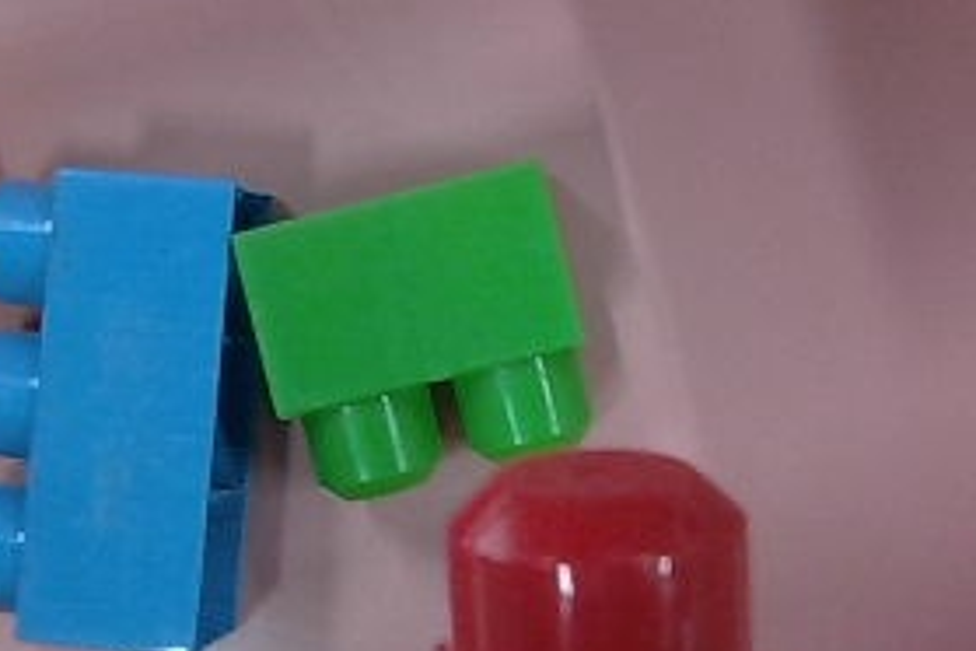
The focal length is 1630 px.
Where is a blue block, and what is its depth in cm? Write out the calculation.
Location: (127, 397)
Endpoints: (85, 645), (125, 175)
Span in the image = sqrt((125 - 85)**2 + (645 - 175)**2) = 472 px
True span ~ 9.4 cm
Depth = focal length * true span / span in the image = 1630 * 9.4 / 472 = 32.5 cm
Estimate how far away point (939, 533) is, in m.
0.342
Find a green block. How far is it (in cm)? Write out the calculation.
Location: (390, 299)
Endpoints: (268, 374), (574, 297)
Span in the image = sqrt((574 - 268)**2 + (374 - 297)**2) = 316 px
True span ~ 6.2 cm
Depth = focal length * true span / span in the image = 1630 * 6.2 / 316 = 32.0 cm
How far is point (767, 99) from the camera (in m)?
0.350
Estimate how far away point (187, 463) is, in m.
0.322
